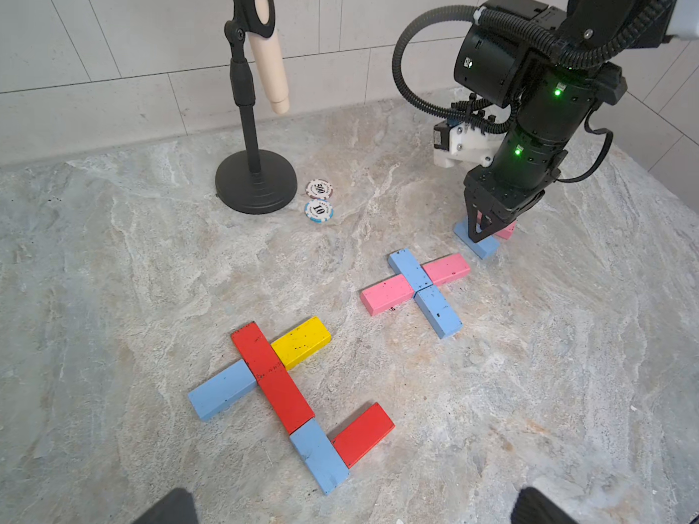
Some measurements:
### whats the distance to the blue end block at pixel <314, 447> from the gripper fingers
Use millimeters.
About 233 mm straight-line.

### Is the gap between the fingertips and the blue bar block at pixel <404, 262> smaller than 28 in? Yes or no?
yes

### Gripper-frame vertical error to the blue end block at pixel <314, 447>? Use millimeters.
For the arm to point straight at the blue end block at pixel <314, 447>, its up/down shift in the end effector's frame is 163 mm down.

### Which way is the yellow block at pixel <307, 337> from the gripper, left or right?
Left, I think.

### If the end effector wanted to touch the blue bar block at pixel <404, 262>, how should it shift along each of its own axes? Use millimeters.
The hand-frame displacement from the fingertips to the blue bar block at pixel <404, 262> is 63 mm to the right, 59 mm down and 349 mm forward.

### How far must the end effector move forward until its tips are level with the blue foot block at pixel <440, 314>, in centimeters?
I'd say 29.5 cm.

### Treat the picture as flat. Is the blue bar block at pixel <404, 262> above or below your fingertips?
In the picture, the blue bar block at pixel <404, 262> is above the fingertips.

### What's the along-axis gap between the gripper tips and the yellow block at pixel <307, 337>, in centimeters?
Approximately 25.2 cm.

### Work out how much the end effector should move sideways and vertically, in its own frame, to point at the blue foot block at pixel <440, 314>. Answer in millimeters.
In gripper coordinates, pointing the fingers straight at the blue foot block at pixel <440, 314> calls for a shift of 103 mm to the right and 101 mm down.

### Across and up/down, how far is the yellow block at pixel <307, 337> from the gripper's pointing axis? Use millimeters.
The alignment correction needed for the yellow block at pixel <307, 337> in gripper coordinates is 53 mm to the left and 105 mm down.

